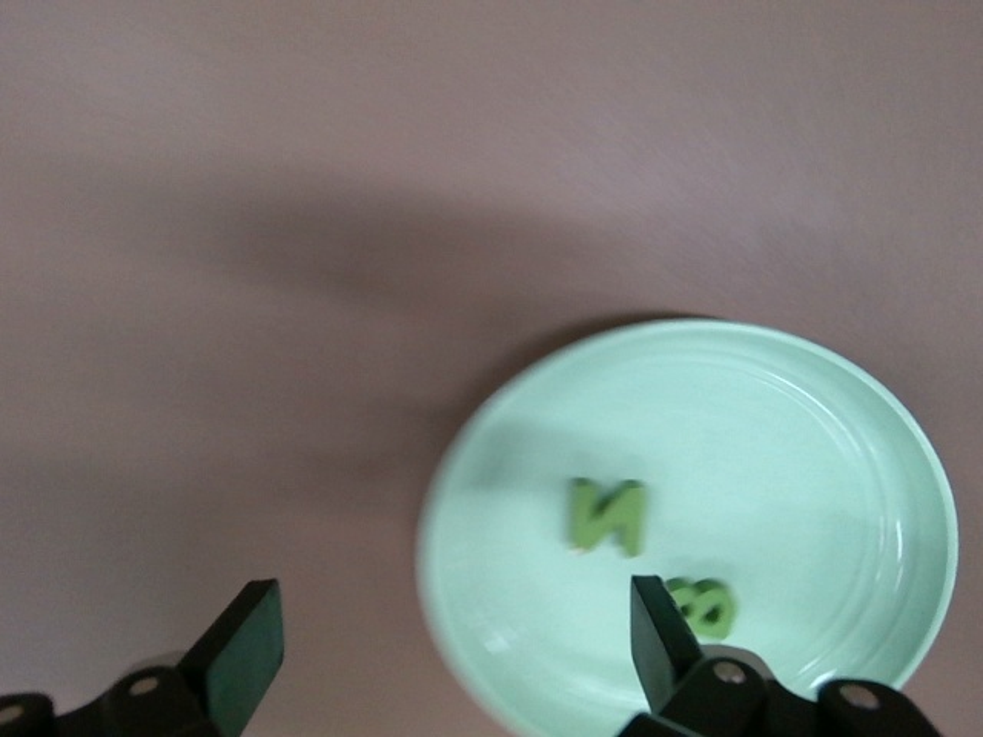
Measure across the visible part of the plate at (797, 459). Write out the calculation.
Physical size ≈ 19.6 cm
Edges: (418, 565), (945, 476)
Size in pixels = √((945 - 418)² + (565 - 476)²) = 534 px
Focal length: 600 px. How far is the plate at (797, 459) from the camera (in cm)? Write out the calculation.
Depth = focal length × physical size / size in pixels = 600 × 19.6 / 534 = 22.0 cm
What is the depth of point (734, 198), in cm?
21.4
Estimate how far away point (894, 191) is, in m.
0.209
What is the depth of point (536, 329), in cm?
23.2
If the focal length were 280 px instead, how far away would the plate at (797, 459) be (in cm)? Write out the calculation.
Depth = focal length × physical size / size in pixels = 280 × 19.6 / 534 = 10.3 cm
